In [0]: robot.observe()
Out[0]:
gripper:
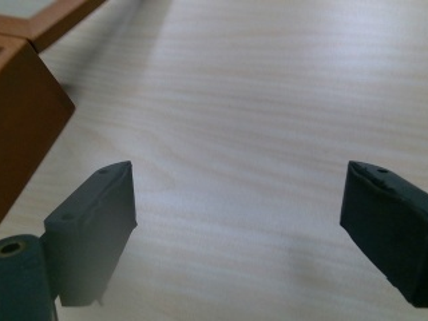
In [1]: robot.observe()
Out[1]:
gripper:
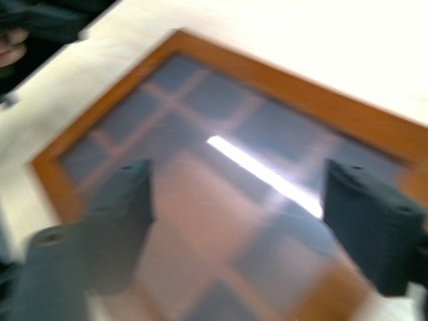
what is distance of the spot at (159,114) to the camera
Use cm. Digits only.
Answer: 30.6
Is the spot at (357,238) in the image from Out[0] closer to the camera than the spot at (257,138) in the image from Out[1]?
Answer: yes
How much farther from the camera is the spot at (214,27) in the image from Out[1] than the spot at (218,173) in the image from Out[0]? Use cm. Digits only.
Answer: 21.7
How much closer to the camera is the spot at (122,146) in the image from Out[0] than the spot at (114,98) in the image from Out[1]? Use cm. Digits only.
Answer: 18.1
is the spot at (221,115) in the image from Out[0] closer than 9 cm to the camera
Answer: no
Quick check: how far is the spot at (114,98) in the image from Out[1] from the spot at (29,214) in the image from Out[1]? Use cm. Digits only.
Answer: 16.0
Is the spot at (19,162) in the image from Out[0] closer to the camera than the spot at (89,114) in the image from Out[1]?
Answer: yes
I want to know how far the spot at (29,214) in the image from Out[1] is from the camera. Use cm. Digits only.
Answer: 31.5
